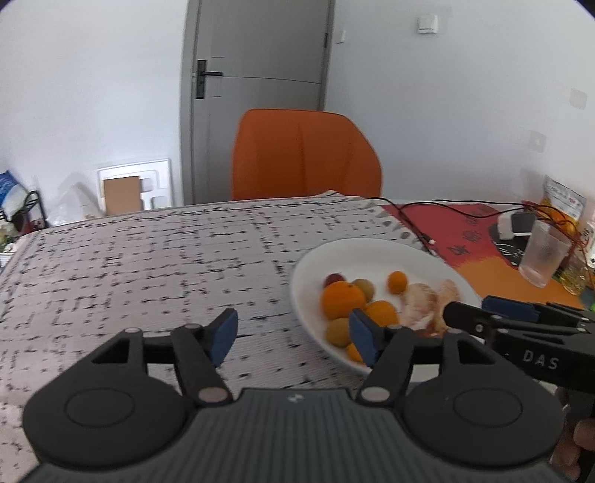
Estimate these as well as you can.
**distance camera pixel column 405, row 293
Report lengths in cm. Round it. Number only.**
29

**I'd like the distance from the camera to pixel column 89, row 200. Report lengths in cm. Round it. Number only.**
124

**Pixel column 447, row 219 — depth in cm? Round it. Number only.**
54

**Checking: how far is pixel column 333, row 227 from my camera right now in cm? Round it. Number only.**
42

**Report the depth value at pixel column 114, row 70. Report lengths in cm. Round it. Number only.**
103

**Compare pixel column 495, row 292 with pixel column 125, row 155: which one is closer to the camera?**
pixel column 495, row 292

